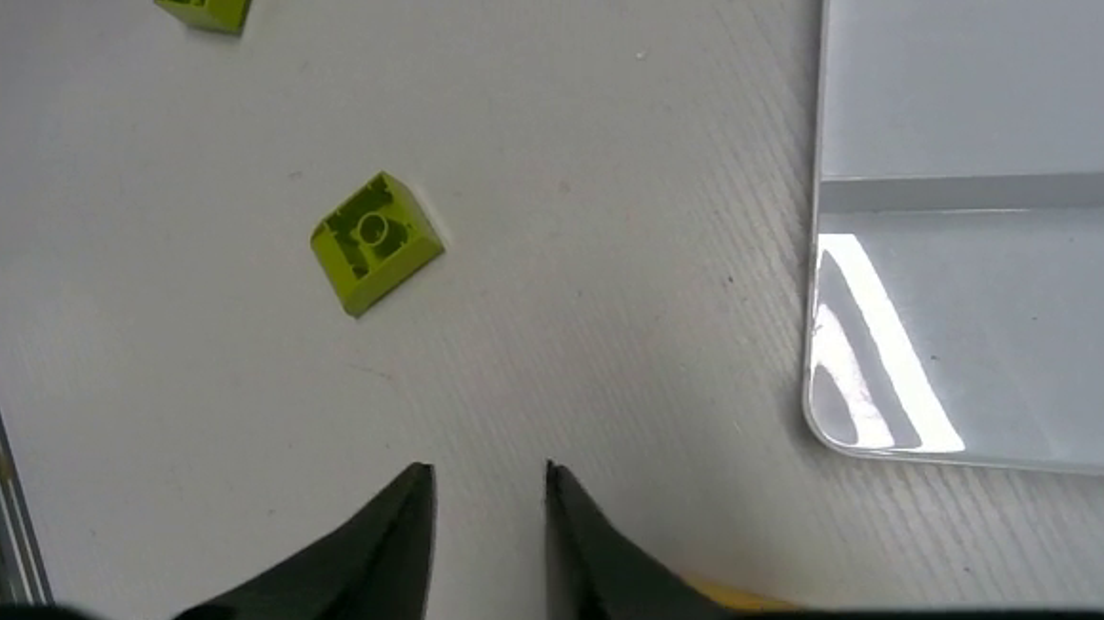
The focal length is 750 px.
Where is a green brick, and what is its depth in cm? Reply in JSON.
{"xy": [377, 236], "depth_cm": 28.9}
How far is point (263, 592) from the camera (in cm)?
8.3
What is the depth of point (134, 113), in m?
0.352
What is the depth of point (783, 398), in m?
0.248
